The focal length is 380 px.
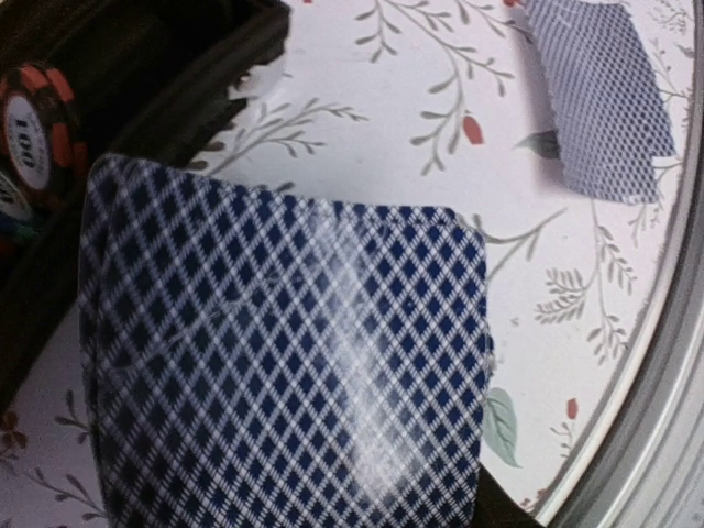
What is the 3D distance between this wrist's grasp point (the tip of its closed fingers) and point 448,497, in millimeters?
41

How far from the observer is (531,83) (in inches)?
4.68

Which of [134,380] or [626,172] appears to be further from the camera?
[626,172]

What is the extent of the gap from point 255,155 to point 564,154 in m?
0.099

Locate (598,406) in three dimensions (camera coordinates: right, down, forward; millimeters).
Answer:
(95, 56, 114)

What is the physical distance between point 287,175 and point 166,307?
62 mm

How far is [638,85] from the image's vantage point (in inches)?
4.76

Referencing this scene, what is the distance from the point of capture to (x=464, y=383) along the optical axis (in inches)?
2.38

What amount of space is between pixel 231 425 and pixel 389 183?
0.260ft

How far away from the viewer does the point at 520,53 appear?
11.9 cm

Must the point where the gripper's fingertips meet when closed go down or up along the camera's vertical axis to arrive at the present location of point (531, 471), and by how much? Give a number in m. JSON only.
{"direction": "down", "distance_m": 0.023}

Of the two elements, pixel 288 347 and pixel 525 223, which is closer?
pixel 288 347

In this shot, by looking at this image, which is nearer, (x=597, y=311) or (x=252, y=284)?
(x=252, y=284)

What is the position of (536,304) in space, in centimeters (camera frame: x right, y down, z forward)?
(6.1, 1.5, 11.2)

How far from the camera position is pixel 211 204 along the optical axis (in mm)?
52

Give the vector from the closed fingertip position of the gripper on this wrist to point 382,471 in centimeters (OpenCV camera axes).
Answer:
(0.5, -1.6, -3.8)

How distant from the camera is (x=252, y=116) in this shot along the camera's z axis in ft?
0.335

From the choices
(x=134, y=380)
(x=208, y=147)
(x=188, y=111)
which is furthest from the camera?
(x=208, y=147)

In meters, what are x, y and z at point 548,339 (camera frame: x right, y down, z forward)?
(0.067, 0.027, 0.111)

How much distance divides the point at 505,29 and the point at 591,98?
45 mm

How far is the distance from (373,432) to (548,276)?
0.088 m

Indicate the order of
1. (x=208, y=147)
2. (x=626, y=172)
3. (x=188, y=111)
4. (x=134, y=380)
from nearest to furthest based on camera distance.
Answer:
1. (x=134, y=380)
2. (x=188, y=111)
3. (x=208, y=147)
4. (x=626, y=172)

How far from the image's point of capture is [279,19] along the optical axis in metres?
0.074

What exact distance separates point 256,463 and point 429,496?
3.1 cm

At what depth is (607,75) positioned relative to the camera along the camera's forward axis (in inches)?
4.89

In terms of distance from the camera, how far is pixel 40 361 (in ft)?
0.281

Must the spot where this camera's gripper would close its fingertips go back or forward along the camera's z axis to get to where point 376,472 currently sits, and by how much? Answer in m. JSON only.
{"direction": "back", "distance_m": 0.038}
